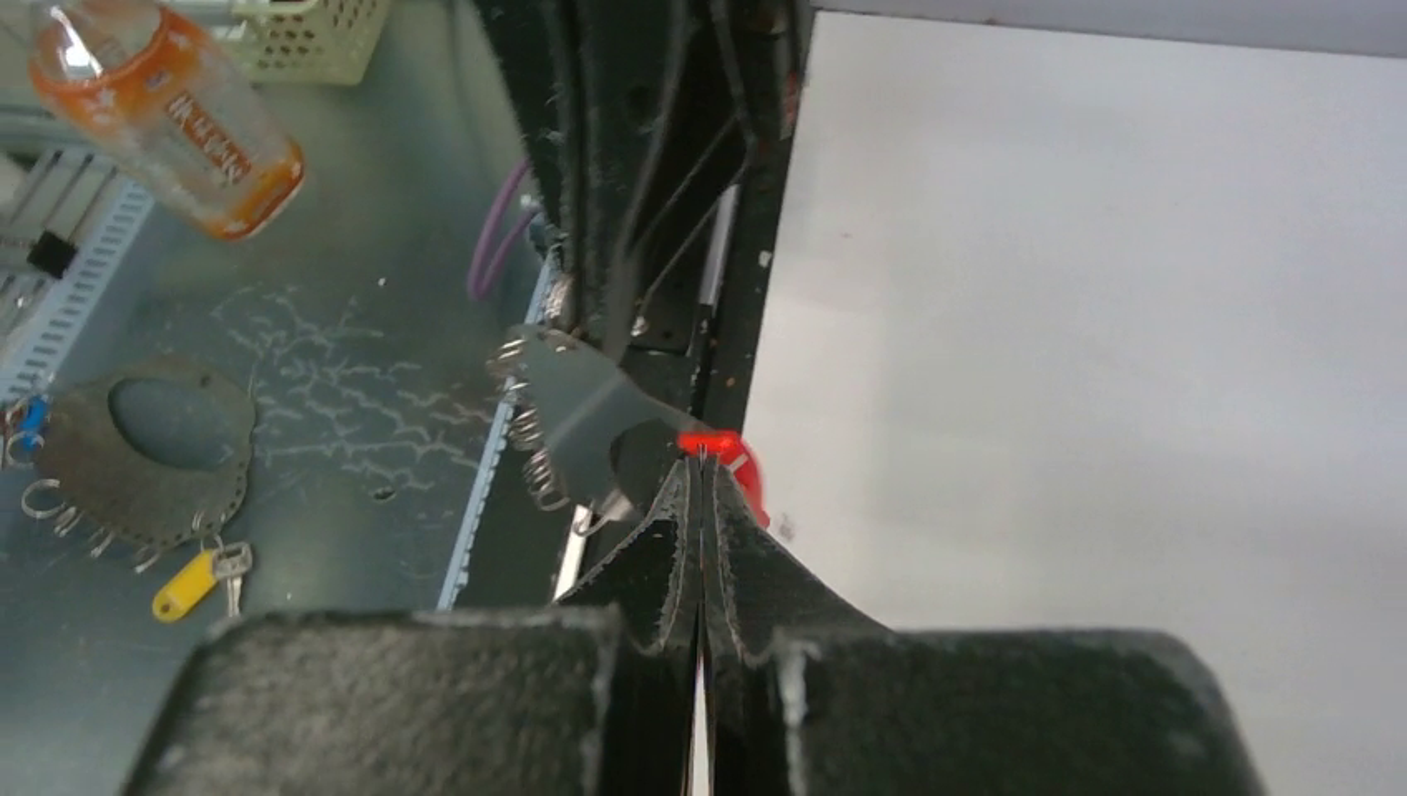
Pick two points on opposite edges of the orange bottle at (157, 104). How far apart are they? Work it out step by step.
Actual span ≈ 9.5 cm
Endpoints: (115, 156), (212, 40)
Apparent span = √((212 − 115)² + (156 − 40)²) = 151 px
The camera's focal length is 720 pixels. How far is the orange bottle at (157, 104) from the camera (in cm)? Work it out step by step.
Distance = focal length × actual span ÷ apparent span = 720 × 9.5 ÷ 151 = 45.3 cm
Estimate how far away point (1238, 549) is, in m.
0.424
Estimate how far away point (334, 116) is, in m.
0.593
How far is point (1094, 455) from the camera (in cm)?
45.1
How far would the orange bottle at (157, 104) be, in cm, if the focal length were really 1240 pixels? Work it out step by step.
Distance = focal length × actual span ÷ apparent span = 1240 × 9.5 ÷ 151 = 78.0 cm
